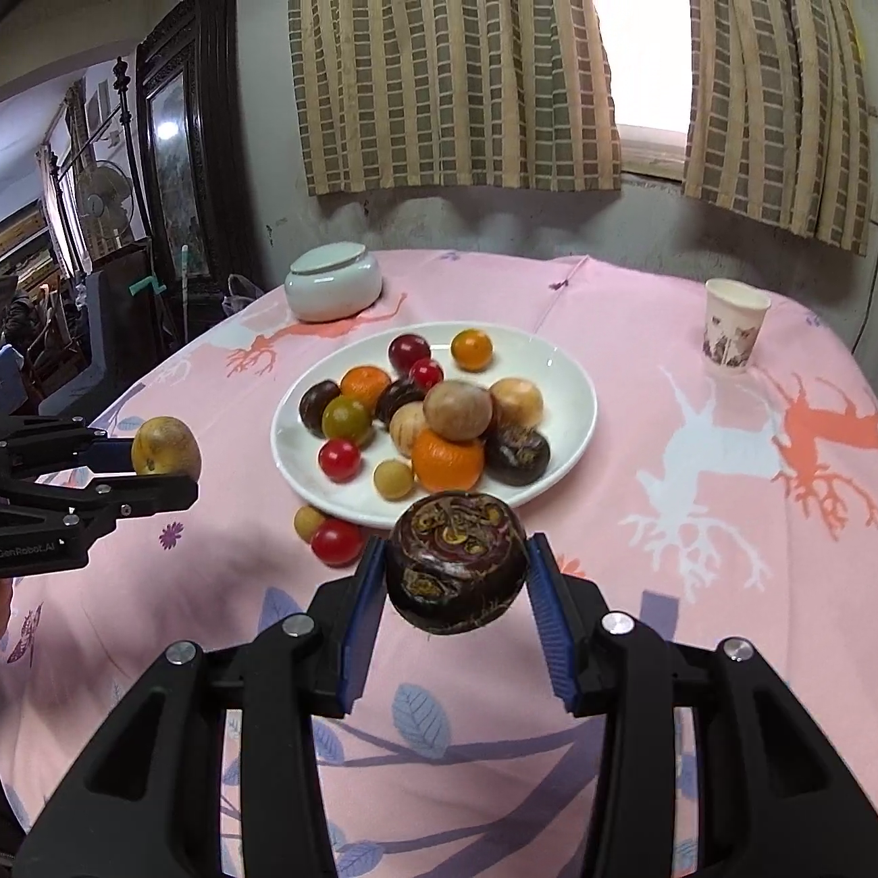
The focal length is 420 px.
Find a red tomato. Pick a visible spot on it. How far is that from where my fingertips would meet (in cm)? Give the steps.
Where the fingertips would meet: at (463, 556), depth ≈ 12.9 cm
Red tomato: at (339, 455), depth ≈ 28.1 cm
Forward = object depth − fingertip depth = 28.1 − 12.9 = 15.2 cm
Right of the fingertips ≈ -8.5 cm
Down from the fingertips ≈ -2.7 cm
Straight-line distance = √(forward² + right² + down²) = √(15.2² + (-8.5)² + (-2.7)²) = 17.6 cm
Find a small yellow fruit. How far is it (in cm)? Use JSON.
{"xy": [305, 523], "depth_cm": 25.2}
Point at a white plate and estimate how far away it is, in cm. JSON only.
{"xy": [523, 354], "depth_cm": 38.0}
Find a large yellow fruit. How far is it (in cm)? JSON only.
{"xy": [163, 446], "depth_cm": 15.6}
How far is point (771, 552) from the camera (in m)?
0.21
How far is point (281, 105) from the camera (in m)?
0.95
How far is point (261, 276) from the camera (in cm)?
142.9
